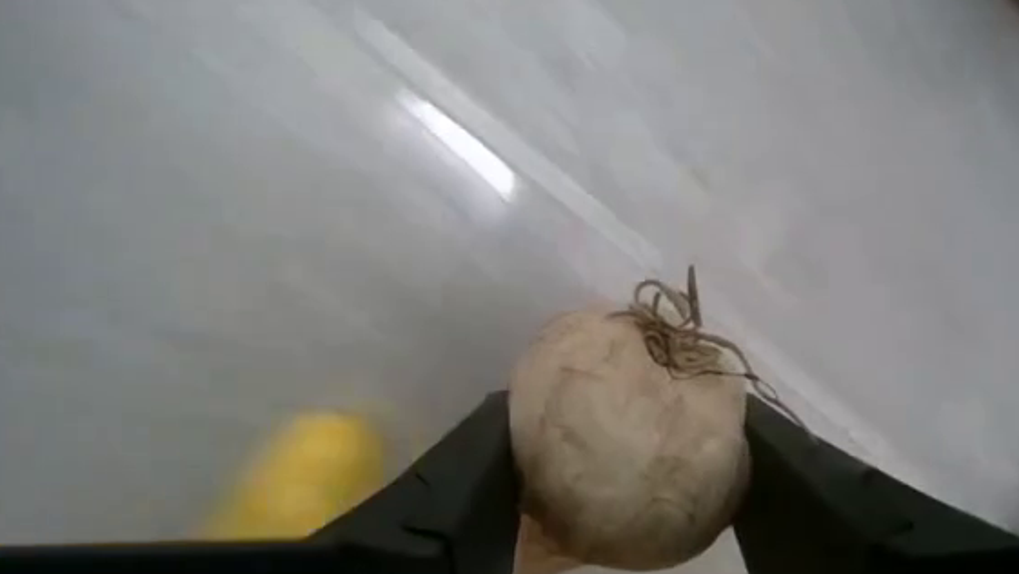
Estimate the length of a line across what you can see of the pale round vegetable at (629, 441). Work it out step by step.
Physical span: about 4.0 cm
Endpoints: (621, 317), (639, 569)
Span in pixels = sqrt((639 - 621)^2 + (569 - 317)^2) = 253 px
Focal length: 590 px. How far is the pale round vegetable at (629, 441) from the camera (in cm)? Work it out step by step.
Depth = focal length * physical span / span in pixels = 590 * 4.0 / 253 = 9.3 cm
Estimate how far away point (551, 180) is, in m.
0.159
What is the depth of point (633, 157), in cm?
16.1
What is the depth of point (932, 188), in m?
0.170
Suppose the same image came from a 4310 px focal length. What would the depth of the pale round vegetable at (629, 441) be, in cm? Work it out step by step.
Depth = focal length * physical span / span in pixels = 4310 * 4.0 / 253 = 68.1 cm
